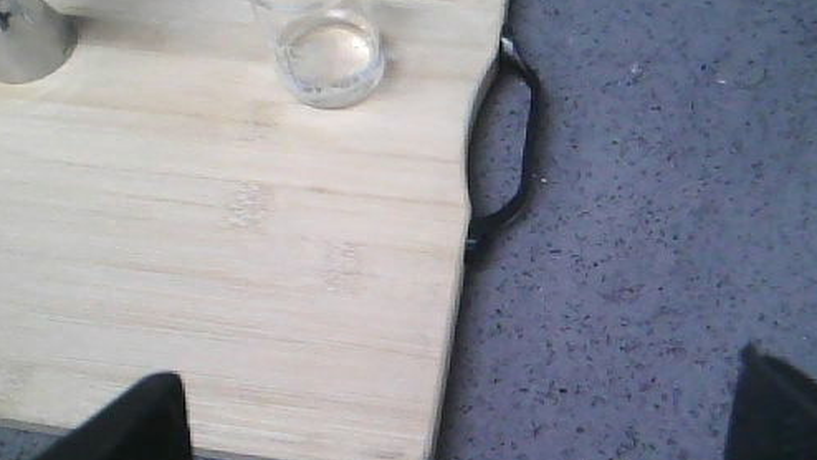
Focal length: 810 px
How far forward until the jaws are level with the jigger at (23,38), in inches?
9.4 in
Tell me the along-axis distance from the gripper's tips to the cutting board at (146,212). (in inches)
7.5 in
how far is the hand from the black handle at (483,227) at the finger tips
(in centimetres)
19.0 cm
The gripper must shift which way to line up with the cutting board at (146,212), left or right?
left
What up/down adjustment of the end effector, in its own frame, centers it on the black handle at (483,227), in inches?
1.8 in down
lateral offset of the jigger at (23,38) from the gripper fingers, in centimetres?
17.7 cm left
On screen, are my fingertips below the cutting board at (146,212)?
yes
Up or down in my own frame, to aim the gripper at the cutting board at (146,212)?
down
